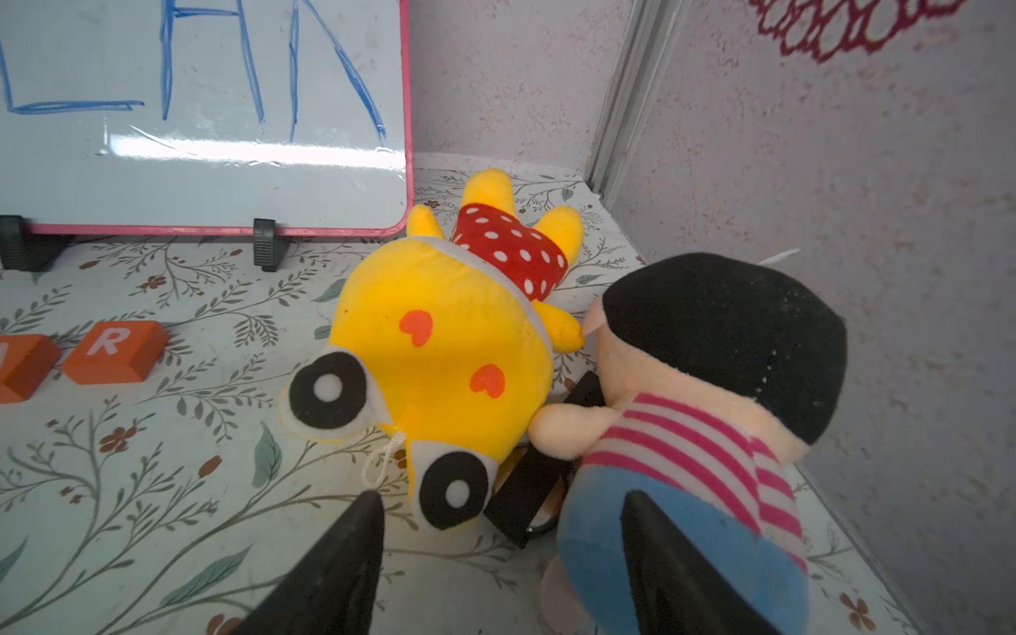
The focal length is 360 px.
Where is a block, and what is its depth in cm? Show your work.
Pixel: (114, 355)
Endpoints: (114, 321), (116, 383)
Apparent size = √((116 - 114)² + (383 - 321)²) = 62 px
Actual size ≈ 3.2 cm
Distance = focal length × actual size / apparent size = 360 × 3.2 / 62 = 18.6 cm
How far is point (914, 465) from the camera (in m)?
0.217
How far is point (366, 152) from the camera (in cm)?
27.3
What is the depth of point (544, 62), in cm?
41.4
